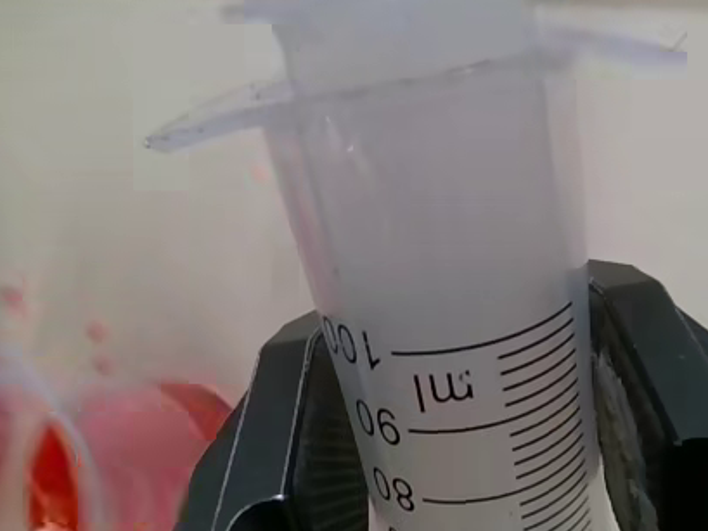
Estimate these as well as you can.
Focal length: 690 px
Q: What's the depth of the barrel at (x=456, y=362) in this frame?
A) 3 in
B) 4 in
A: A
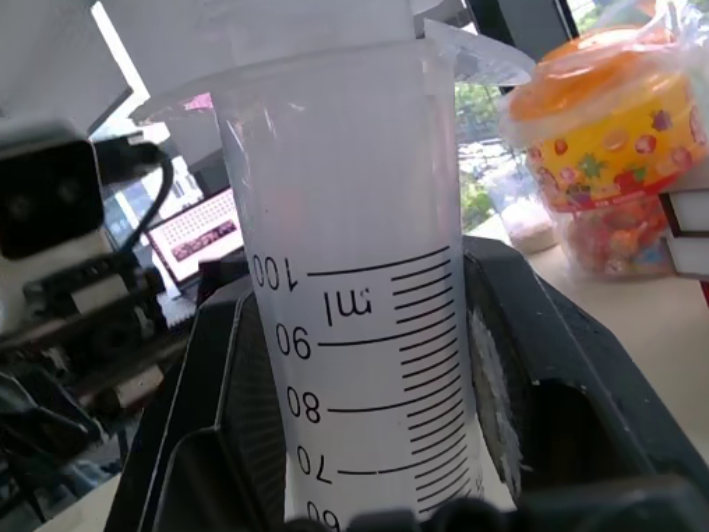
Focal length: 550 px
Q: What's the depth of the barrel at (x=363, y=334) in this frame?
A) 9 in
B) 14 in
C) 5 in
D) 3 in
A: D
